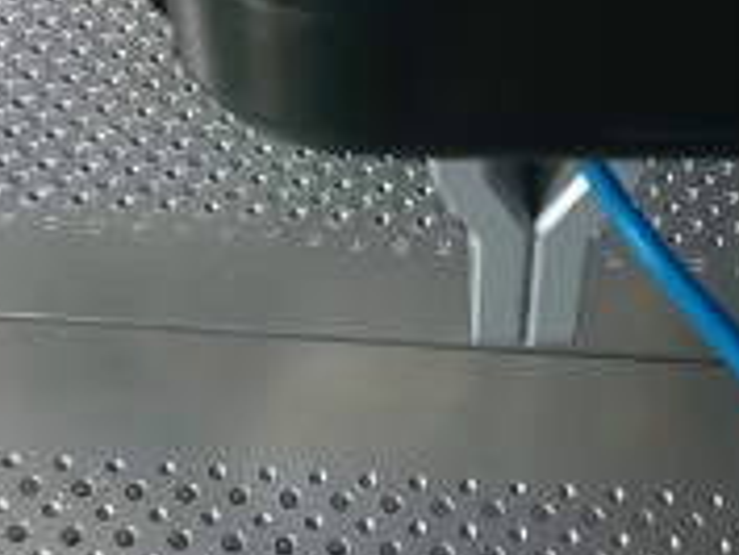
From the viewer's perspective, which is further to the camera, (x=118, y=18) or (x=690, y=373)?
(x=118, y=18)

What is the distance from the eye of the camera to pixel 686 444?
524mm

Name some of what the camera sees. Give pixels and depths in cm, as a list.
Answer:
- smooth rail (160,340): 54.6 cm
- tabletop (56,544): 48.5 cm

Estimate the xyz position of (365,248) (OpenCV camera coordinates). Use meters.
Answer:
(-0.002, -0.013, 0.584)

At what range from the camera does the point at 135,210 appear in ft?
1.94

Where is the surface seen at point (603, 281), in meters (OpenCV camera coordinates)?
(0.107, 0.002, 0.577)

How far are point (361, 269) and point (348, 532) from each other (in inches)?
5.18

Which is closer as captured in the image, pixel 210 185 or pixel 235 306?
pixel 235 306

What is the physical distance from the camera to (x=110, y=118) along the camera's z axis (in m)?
0.63

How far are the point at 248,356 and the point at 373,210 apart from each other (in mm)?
101

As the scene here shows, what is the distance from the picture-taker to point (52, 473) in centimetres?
50.4

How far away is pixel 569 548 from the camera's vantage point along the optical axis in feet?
1.61

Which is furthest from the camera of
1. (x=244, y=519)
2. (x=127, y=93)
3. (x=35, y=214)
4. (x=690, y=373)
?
(x=127, y=93)

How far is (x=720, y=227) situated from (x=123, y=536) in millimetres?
309

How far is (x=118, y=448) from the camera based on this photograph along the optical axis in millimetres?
512

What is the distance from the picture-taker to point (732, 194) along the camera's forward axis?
61.6cm

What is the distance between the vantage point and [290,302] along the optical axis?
0.56 meters

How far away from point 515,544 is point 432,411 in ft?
0.22
